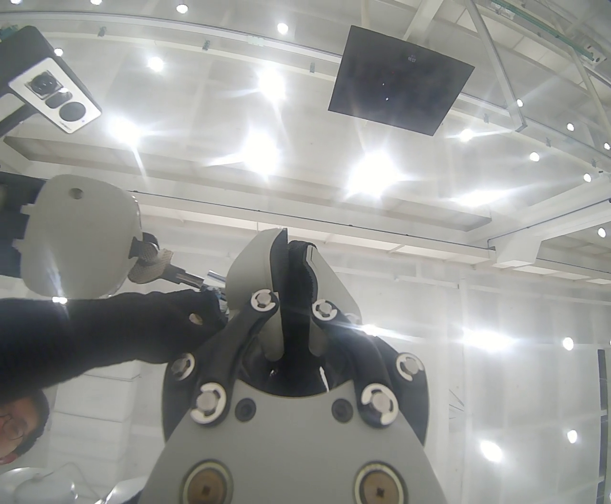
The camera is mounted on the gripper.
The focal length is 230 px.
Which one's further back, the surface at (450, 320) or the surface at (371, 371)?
In terms of distance to the camera, between the surface at (450, 320) and the surface at (371, 371) the larger belongs to the surface at (450, 320).
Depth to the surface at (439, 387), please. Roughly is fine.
The scene depth at the surface at (439, 387) is 13 feet.
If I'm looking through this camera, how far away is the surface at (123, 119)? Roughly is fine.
From where the picture was taken, the surface at (123, 119) is about 14 feet away.
